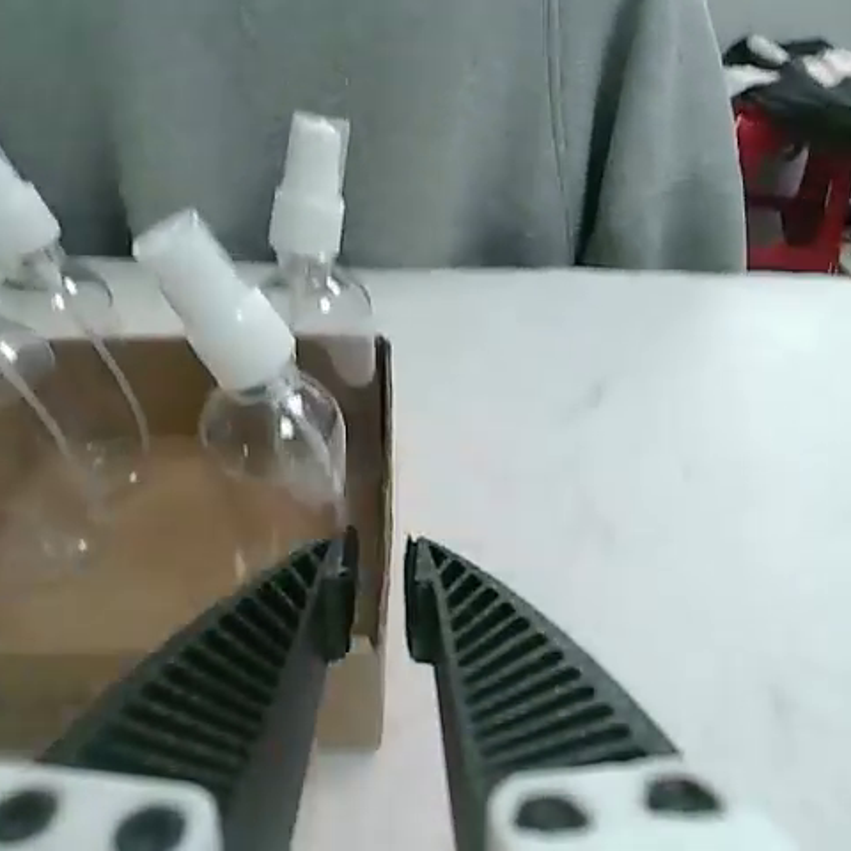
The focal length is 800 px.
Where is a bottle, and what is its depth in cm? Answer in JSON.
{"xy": [318, 296], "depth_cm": 27.4}
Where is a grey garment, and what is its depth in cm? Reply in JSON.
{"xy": [530, 132], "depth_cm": 47.2}
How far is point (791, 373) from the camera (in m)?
0.432
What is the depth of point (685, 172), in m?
0.503
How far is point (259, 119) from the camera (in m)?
0.472
